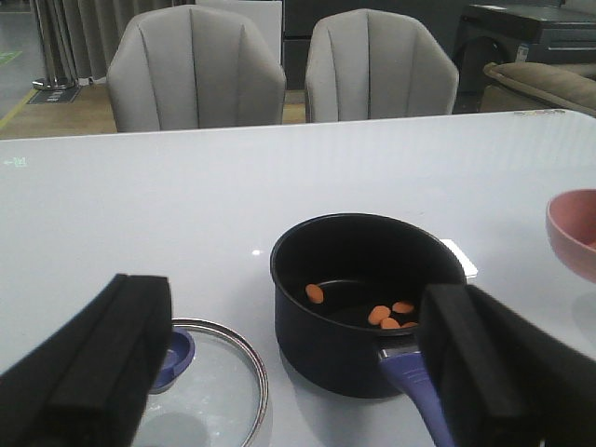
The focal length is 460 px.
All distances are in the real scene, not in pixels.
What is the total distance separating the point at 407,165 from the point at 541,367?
2.449ft

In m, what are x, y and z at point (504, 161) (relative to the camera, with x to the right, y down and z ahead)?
(0.369, -0.074, 0.824)

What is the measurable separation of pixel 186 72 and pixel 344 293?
1008mm

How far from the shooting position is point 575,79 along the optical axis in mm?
1546

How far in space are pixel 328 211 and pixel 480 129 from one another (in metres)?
0.48

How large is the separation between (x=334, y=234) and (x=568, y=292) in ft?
0.90

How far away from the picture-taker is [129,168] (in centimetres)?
75.3

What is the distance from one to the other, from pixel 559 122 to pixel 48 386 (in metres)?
1.15

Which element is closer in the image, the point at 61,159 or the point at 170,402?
the point at 170,402

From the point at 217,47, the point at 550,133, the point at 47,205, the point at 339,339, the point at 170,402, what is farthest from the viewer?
the point at 217,47

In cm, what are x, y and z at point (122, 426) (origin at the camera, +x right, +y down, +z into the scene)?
(-2.9, 3.7, 7.6)

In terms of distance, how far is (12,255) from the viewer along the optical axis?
545 mm

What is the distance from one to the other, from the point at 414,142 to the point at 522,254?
1.217ft

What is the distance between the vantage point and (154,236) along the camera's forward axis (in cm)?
58.8

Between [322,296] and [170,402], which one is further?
[322,296]

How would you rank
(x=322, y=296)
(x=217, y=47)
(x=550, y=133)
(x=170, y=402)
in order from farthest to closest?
(x=217, y=47)
(x=550, y=133)
(x=322, y=296)
(x=170, y=402)

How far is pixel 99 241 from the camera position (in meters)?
0.57

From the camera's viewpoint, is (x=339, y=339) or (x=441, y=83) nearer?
(x=339, y=339)

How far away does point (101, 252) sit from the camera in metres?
0.56

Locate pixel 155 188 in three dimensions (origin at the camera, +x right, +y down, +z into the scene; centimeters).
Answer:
(-21.9, -2.2, 69.8)

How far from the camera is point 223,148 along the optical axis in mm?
837

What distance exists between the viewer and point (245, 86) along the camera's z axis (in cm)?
130.7

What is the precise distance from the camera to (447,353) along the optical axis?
9.2cm
